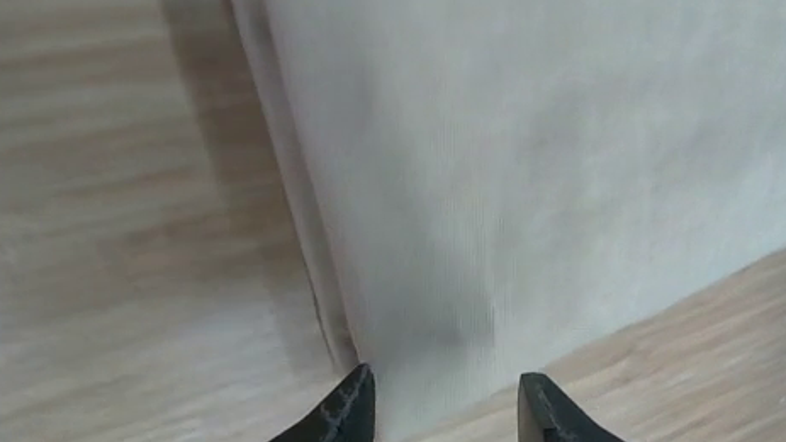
State the lateral offset of the tan cloth at pixel x=578, y=97 with respect to the gripper tips. Tell me briefly. About 0.034 m right.
How far must the jaws travel forward to reach the level of the tan cloth at pixel x=578, y=97? Tell me briefly. It's 0.071 m.
